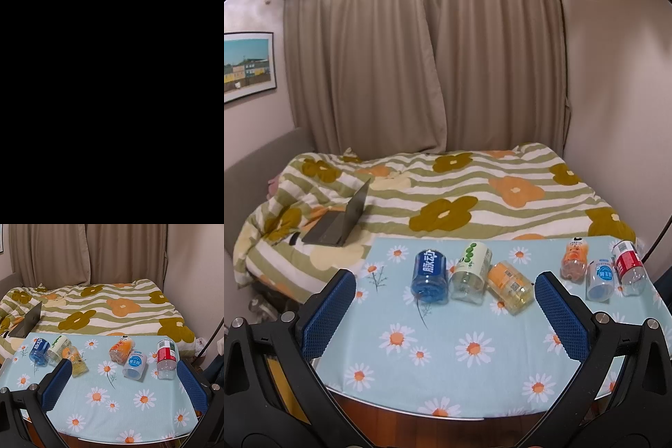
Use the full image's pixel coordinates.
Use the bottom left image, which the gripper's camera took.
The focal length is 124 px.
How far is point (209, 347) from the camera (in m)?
0.75
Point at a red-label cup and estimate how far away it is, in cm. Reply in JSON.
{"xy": [166, 356], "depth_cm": 35.7}
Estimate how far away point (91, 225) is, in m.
1.06
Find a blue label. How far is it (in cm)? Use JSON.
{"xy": [135, 365], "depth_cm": 33.3}
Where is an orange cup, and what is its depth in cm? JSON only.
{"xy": [122, 351], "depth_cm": 38.5}
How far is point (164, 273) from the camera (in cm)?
146.4
